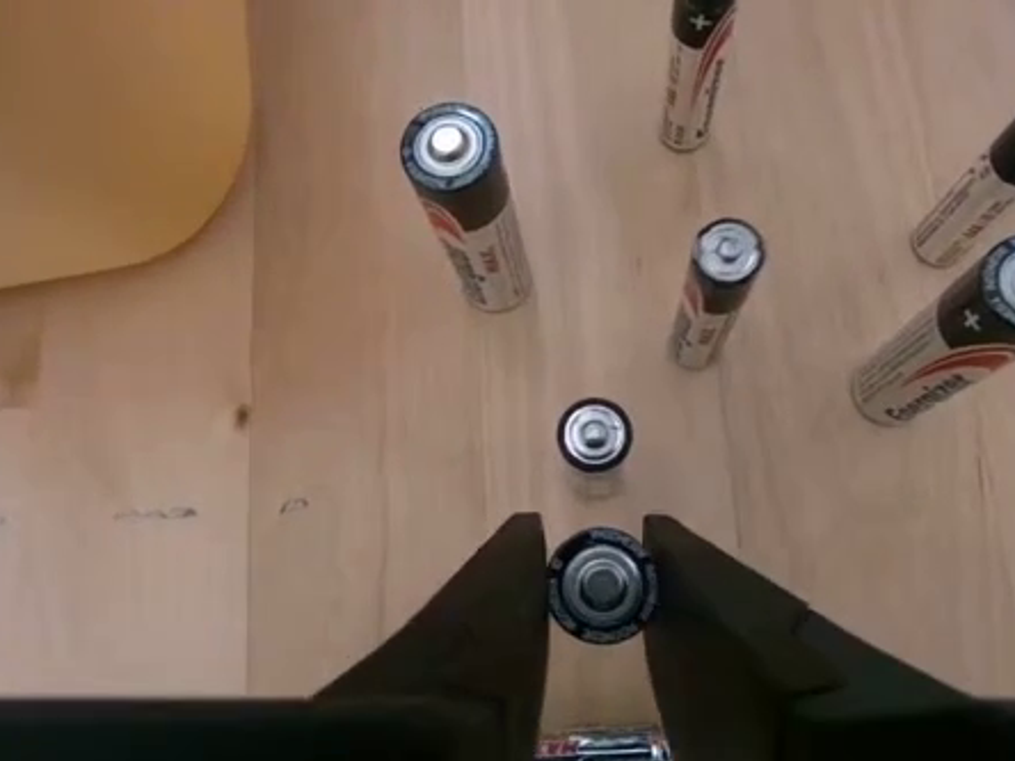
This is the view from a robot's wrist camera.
Can you estimate how far the yellow bin @ (x=26, y=124) is from the dark battery @ (x=453, y=167)? [cm]
It comes to 6.0 centimeters.
What gripper opening do I need for the dark battery @ (x=453, y=167)? [cm]
I'd put it at 1.3 centimeters.
What is the distance between the camera and the dark battery @ (x=453, y=167)? [cm]
It's 10.1 centimeters away.
